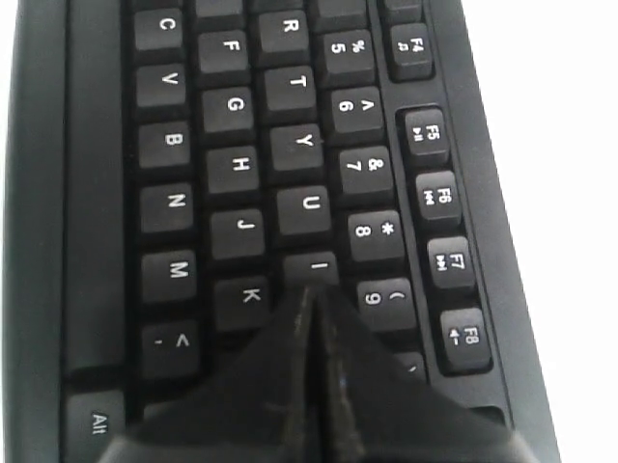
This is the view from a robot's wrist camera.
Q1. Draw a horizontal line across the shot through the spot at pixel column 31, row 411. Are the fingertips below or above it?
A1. above

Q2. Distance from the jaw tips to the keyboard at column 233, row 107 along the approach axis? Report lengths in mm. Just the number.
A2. 41

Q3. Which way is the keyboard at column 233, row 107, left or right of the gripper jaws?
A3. left

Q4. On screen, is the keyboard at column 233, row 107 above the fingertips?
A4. yes

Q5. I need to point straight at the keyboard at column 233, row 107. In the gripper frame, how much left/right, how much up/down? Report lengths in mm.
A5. 23 left, then 54 up

